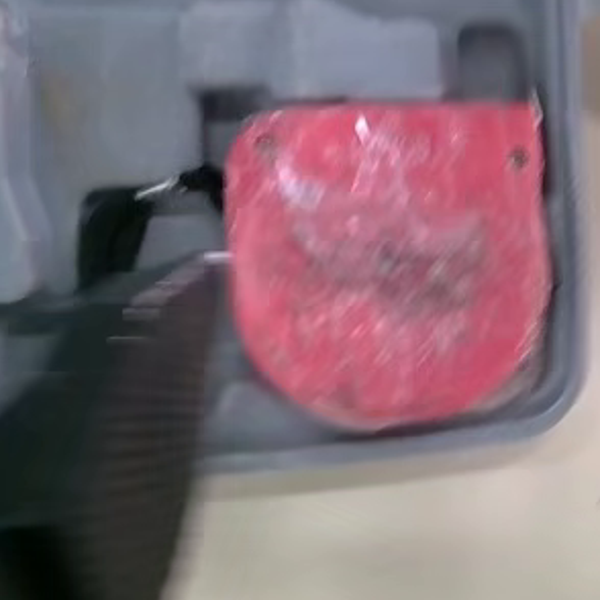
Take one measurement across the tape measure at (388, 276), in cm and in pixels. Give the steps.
Real span ~ 5.8 cm
Opposite edges: (380, 103), (396, 425)
Span in the image = sqrt((396 - 380)**2 + (425 - 103)**2) = 322 px
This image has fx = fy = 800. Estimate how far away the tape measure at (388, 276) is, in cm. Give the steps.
Depth = focal length * real span / span in the image = 800 * 5.8 / 322 = 14.4 cm
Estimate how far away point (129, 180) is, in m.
0.147
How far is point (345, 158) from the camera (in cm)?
14.1
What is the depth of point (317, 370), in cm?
13.9
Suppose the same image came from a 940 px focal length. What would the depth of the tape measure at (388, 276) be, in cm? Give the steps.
Depth = focal length * real span / span in the image = 940 * 5.8 / 322 = 16.9 cm
